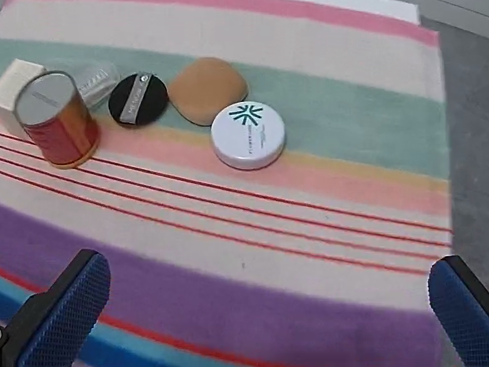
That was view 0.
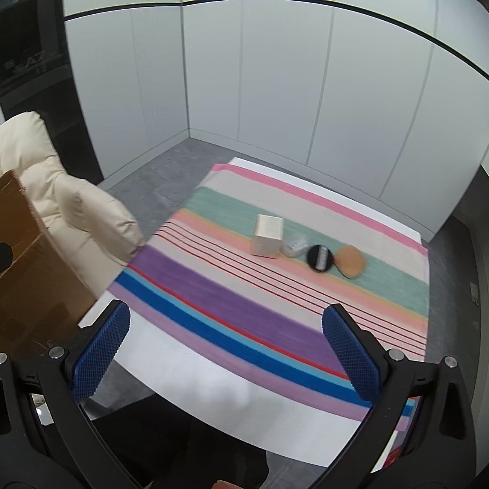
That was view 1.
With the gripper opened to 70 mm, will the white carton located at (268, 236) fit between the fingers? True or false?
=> True
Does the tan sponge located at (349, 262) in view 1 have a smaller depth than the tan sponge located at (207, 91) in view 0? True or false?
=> False
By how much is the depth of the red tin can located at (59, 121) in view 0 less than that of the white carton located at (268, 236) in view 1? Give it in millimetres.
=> 110 mm
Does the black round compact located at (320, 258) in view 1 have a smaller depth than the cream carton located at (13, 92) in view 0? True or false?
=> False
